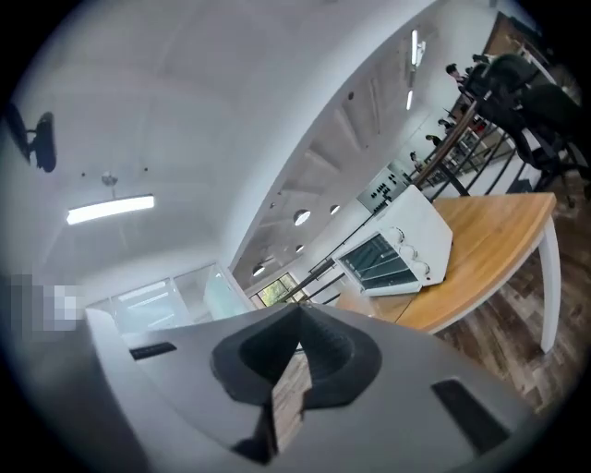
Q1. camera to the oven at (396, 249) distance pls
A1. 0.35 meters

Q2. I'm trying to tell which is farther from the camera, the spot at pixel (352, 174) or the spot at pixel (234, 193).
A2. the spot at pixel (352, 174)

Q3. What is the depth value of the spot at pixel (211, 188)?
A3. 2.47 meters

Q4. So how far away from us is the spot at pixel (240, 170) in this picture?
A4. 1.94 meters

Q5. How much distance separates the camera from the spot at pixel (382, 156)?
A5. 4.52 meters

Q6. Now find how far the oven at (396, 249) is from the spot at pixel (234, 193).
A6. 2.33 meters

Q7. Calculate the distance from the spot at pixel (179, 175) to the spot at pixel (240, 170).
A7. 1.19 meters

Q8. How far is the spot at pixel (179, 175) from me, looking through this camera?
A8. 1.89 meters

